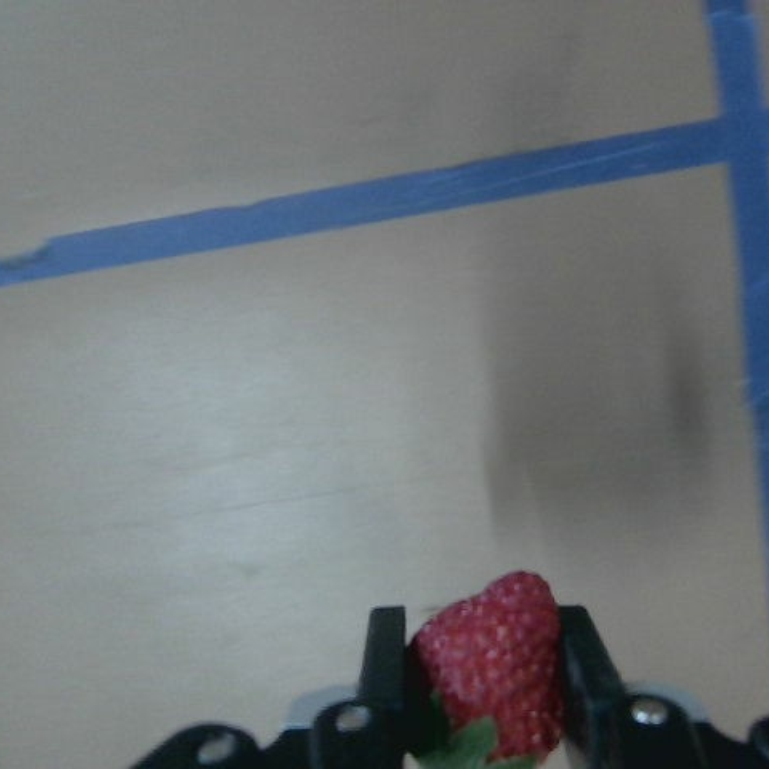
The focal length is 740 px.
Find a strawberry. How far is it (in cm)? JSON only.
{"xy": [486, 652], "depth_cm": 13.3}
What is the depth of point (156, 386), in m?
0.199
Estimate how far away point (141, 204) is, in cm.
18.9
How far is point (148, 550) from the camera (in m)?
0.209
